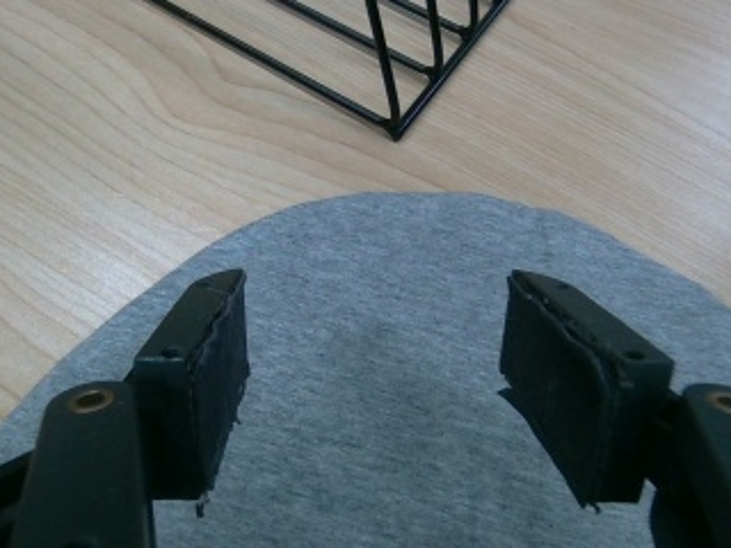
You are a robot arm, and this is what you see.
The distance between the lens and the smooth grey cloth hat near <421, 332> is 14.2 centimeters.
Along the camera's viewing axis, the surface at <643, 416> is 6.7 centimeters out.
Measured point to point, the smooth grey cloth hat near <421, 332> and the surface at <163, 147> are 10.4 centimeters apart.
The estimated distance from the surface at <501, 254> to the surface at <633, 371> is 9.3 centimeters.
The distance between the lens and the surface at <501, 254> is 15.6 centimeters.
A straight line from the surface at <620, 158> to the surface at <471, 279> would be 8.6 centimeters long.
